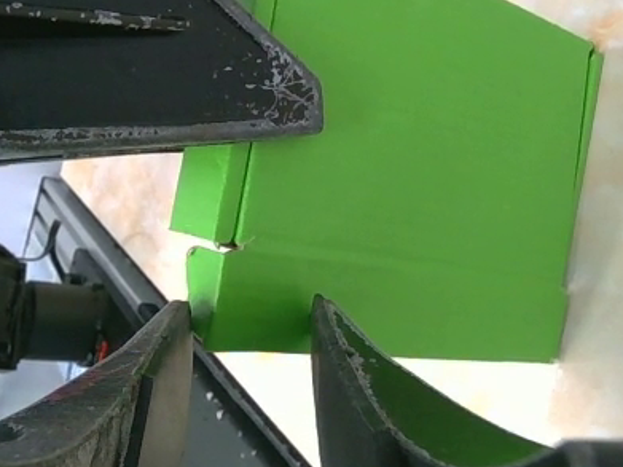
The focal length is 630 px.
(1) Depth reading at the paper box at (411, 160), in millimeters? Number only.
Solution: 165
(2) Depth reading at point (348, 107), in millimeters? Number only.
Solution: 152
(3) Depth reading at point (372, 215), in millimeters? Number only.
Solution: 159
